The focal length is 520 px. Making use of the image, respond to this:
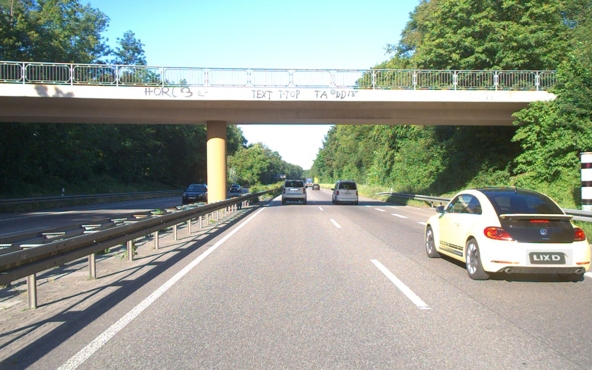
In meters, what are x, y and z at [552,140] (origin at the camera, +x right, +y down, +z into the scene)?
(11.37, -1.87, 22.74)

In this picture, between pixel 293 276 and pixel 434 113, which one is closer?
pixel 293 276

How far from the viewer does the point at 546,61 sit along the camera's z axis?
32.4m

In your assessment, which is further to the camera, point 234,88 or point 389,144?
point 389,144

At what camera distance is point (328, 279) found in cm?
840

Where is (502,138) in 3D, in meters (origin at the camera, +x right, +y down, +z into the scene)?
(14.22, -3.04, 35.45)

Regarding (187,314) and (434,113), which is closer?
(187,314)

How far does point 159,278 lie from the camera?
325 inches

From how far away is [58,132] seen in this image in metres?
40.3

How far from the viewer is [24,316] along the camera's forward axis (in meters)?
6.25

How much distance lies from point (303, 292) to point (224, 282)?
4.59ft

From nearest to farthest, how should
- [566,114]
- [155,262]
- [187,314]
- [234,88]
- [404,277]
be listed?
[187,314], [404,277], [155,262], [566,114], [234,88]

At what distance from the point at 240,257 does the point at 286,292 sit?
3.47 m

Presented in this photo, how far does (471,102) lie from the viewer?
26.8 meters

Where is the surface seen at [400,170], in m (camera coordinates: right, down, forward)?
(11.69, -1.58, 57.73)

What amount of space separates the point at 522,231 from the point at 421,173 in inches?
1617

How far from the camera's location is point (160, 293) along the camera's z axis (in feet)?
23.8

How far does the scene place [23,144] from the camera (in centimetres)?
3827

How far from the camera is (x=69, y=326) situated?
548cm

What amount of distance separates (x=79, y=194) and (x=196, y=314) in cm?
4539

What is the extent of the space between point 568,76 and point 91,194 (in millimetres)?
38711

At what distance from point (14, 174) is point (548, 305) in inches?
1563

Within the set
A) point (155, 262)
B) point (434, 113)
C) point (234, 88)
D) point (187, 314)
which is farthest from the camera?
point (434, 113)
